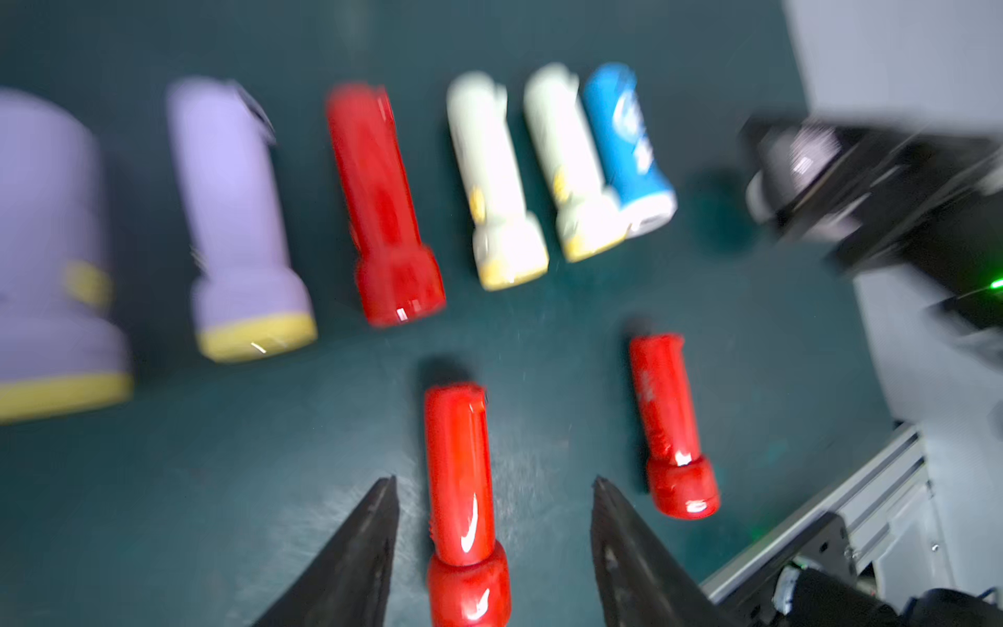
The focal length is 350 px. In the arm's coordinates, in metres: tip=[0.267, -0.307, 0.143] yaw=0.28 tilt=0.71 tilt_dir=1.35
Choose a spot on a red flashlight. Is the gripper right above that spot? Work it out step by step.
Red flashlight: at (680, 473)
Spot straight below the gripper: (414, 420)
Offset right in the image ≈ 0.182 m
Offset up in the image ≈ -0.042 m
Image right, in the arm's axes = (cos(yaw), sin(yaw)) = (cos(0.28), sin(0.28)) = (0.961, 0.276)
Image up, in the arm's axes = (-sin(yaw), cos(yaw)) = (-0.276, 0.961)
Move = offset right × image right + offset up × image up = 0.182 × (0.961, 0.276) + (-0.042) × (-0.276, 0.961) = (0.186, 0.010) m
Target = tip + move = (0.267, -0.307) + (0.186, 0.010) = (0.453, -0.297) m
Distance to move = √(0.186² + 0.010²) = 0.186 m
Lined up (within 0.02 m)? 0.186 ≥ 0.02, so no
